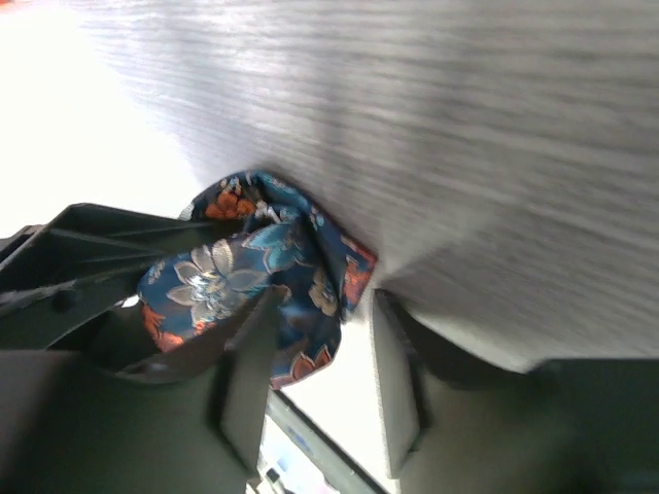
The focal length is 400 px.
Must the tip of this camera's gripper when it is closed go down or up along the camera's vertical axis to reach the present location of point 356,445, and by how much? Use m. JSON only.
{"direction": "down", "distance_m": 0.130}

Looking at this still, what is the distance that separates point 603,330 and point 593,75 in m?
0.056

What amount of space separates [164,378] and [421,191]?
0.251 feet

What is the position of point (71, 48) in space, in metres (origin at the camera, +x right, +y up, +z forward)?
(-0.178, 0.136, 0.274)

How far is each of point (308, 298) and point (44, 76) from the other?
1.362 ft

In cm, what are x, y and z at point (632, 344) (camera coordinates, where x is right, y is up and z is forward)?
(6.5, -2.1, 8.6)

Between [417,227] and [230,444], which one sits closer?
[230,444]

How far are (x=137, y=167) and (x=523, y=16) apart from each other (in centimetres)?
31.8

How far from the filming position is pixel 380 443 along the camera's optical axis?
0.829 feet

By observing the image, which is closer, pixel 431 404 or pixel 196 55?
pixel 431 404

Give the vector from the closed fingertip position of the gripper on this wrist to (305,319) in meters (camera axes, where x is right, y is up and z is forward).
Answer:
(-0.007, -0.009, 0.000)

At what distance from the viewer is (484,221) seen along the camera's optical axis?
0.322 ft

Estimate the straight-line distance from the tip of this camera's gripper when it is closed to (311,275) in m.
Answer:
0.009

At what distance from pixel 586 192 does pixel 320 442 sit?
0.365 metres

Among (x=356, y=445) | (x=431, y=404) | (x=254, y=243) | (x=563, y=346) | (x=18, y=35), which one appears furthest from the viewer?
(x=18, y=35)

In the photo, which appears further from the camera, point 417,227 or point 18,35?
point 18,35

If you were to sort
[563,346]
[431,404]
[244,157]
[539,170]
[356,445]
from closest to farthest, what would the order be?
[431,404] < [539,170] < [563,346] < [244,157] < [356,445]

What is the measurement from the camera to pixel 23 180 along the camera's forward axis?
2.220 feet

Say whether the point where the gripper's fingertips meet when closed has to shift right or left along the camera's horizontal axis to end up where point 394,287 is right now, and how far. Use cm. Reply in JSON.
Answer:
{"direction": "right", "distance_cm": 2.5}

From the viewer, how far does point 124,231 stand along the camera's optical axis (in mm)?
183

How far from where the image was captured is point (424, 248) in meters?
0.119

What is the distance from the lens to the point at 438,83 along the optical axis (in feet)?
0.284

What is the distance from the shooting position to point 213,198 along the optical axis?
0.588ft

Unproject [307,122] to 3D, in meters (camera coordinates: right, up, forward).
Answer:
(-0.007, 0.039, 0.128)

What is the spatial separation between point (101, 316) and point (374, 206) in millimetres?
155

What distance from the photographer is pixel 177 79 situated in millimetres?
179

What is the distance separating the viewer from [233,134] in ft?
0.554
